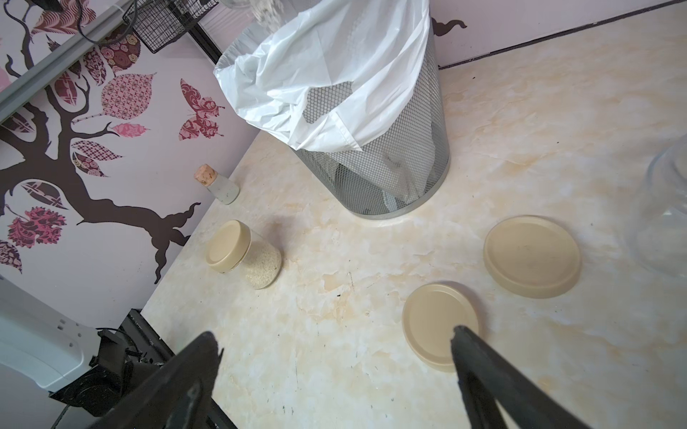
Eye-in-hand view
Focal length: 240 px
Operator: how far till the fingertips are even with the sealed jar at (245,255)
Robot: 25.4 cm
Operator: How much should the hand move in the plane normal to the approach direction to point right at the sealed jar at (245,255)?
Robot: Left 14.9 cm; down 15.5 cm
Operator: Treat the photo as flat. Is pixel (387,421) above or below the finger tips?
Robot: Below
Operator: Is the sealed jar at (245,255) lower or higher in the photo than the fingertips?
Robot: Higher
